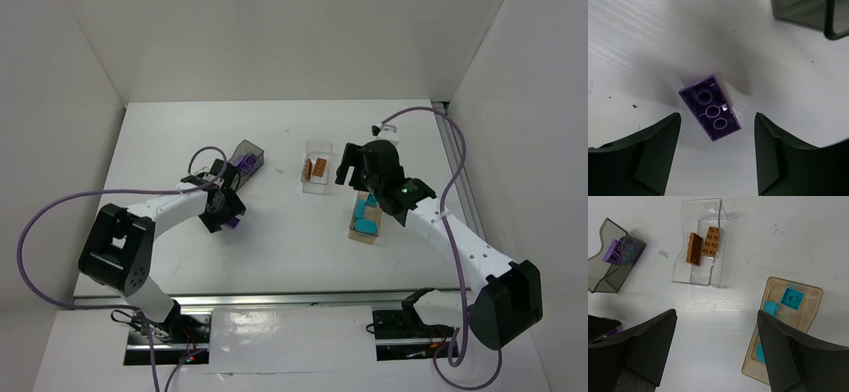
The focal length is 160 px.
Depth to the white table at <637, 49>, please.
12.6 centimetres
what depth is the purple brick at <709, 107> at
13.9 centimetres
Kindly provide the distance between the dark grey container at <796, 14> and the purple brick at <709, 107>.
10.4 centimetres
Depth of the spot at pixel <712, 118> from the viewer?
14.7 centimetres
